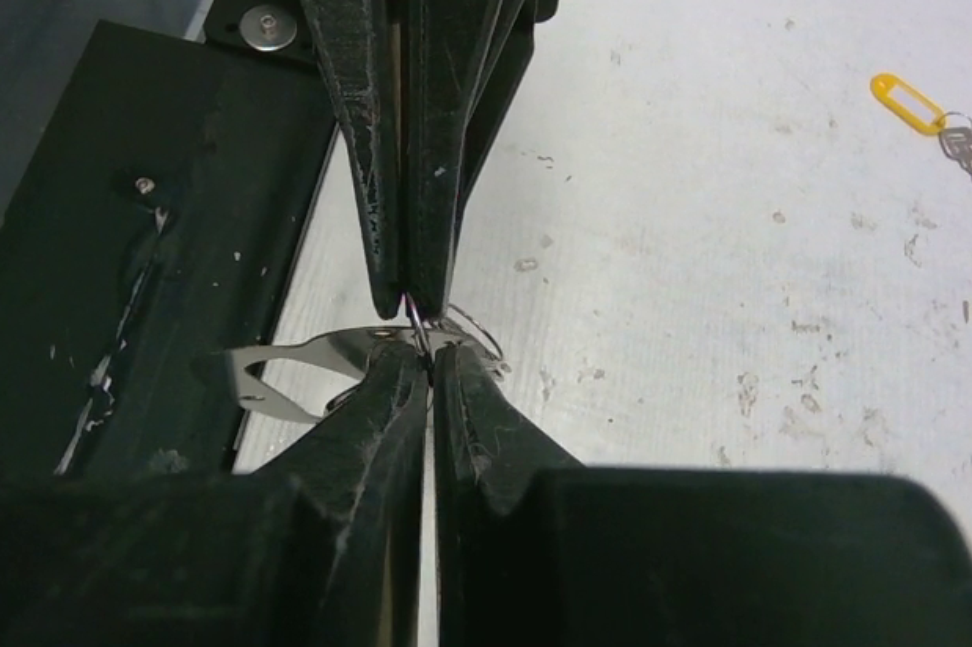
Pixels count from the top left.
[request] Would swinging the camera right bring the silver key at 958,138 closer to the middle of the image?
1: no 2: yes
[reply] 2: yes
[request] Could the gripper sweep through the whole left half of the photo and hit the silver key at 958,138?
1: no 2: yes
[reply] 1: no
[request] Sliding the yellow tag at 903,99 straight sideways out of the frame, which way is the shorter trip, left or right?
1: left 2: right
[reply] 2: right
